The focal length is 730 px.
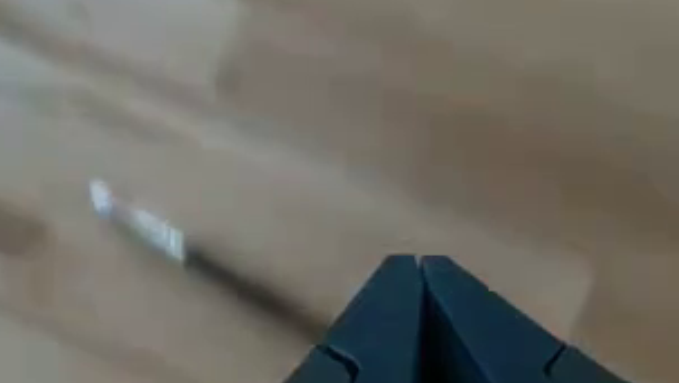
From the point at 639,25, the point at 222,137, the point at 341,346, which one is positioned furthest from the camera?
the point at 222,137

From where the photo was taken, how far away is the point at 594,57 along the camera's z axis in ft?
0.78

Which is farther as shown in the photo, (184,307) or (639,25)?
(184,307)

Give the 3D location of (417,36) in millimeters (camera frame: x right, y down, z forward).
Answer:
(27, -53, 245)

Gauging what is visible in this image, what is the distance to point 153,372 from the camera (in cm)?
26.8

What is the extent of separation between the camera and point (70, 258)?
26.9 cm

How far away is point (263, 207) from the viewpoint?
257 mm

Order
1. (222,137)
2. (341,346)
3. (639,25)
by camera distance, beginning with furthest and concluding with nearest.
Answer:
1. (222,137)
2. (639,25)
3. (341,346)

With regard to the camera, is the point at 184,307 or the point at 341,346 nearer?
the point at 341,346

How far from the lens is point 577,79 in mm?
239

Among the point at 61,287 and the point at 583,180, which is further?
the point at 61,287

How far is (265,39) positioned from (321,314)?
9.8cm

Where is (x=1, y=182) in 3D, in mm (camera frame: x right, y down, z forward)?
(-124, -4, 271)

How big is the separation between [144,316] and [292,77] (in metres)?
0.10

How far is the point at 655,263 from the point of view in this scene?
240 millimetres

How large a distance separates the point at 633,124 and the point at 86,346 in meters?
0.21

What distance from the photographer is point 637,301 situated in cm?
24.2

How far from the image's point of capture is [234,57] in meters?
0.26

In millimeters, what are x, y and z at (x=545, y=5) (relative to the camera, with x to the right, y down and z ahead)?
(69, -62, 238)

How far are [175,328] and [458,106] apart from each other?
12.7cm

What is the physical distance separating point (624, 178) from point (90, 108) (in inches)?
7.36

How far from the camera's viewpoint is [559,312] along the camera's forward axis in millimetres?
246

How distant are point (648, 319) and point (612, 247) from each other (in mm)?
27
